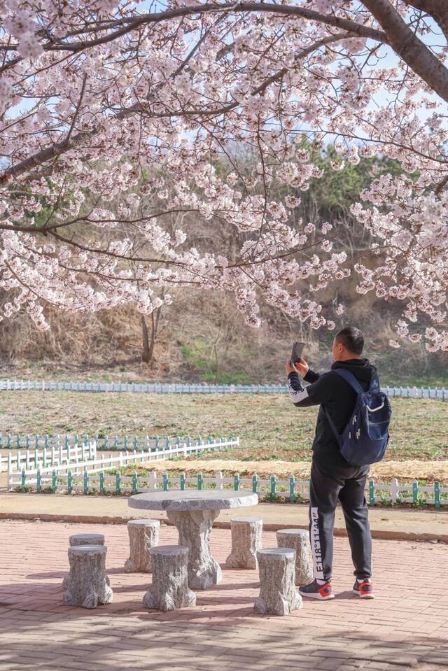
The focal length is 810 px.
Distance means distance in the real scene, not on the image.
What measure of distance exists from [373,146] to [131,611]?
617 cm

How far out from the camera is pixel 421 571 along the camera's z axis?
739 cm

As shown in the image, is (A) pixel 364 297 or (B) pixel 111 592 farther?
(A) pixel 364 297

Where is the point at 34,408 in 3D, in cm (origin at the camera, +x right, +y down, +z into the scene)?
(-637, 245, 2736)

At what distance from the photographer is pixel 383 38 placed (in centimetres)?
568

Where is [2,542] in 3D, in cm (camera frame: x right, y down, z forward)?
(-247, 231, 905)

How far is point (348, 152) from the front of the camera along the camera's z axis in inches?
405

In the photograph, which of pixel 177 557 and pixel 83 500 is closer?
pixel 177 557

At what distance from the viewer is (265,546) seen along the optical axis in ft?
28.5

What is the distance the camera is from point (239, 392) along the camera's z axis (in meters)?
33.9

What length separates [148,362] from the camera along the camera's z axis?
42062mm

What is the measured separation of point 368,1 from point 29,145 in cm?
546

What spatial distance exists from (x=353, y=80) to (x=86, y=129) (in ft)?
8.55

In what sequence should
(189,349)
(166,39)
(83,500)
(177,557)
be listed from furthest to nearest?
1. (189,349)
2. (83,500)
3. (166,39)
4. (177,557)

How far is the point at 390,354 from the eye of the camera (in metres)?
43.9

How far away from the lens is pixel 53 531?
9.86 meters

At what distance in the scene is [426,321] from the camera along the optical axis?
48.4 meters

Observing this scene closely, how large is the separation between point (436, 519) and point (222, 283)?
4007 millimetres

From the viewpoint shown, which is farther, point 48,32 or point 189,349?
point 189,349

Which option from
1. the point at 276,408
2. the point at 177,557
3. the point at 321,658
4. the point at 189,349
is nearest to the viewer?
the point at 321,658

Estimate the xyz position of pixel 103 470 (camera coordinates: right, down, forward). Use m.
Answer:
(-2.26, 2.54, 15.29)

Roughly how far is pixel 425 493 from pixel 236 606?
6.15m

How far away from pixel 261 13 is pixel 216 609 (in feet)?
17.6
